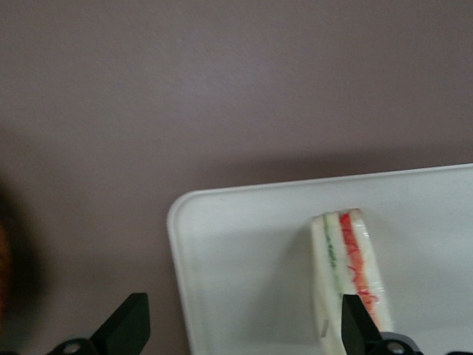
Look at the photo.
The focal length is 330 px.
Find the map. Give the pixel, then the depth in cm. No map in view
